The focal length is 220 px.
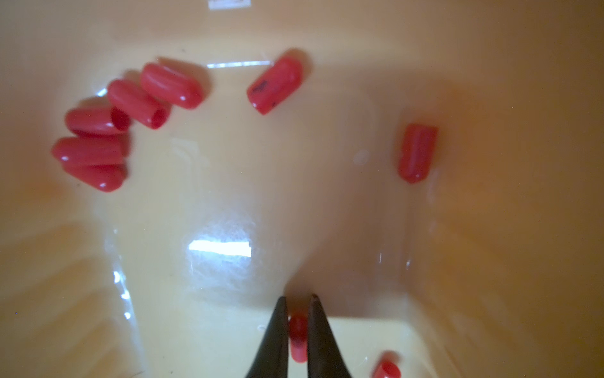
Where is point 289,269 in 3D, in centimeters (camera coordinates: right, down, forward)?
(-0.5, 3.2, 9.4)

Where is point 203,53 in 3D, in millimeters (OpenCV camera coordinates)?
(-33, -42, 70)

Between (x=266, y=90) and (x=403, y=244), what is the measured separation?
74 millimetres

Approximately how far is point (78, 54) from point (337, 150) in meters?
0.095

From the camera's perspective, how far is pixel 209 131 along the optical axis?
0.079 metres

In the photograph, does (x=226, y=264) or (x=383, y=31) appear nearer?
(x=383, y=31)

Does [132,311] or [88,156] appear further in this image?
[132,311]

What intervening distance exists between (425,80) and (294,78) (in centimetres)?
4.2

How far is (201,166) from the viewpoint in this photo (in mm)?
82

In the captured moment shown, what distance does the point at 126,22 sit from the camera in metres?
0.071

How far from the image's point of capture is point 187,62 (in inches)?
2.82

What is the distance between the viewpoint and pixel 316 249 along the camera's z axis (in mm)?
90

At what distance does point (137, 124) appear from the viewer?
7.9cm

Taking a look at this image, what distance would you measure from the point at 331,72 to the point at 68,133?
0.096m

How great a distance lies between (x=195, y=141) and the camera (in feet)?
0.262

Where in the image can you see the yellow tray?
[495,231]

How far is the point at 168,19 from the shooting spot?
7.0 centimetres
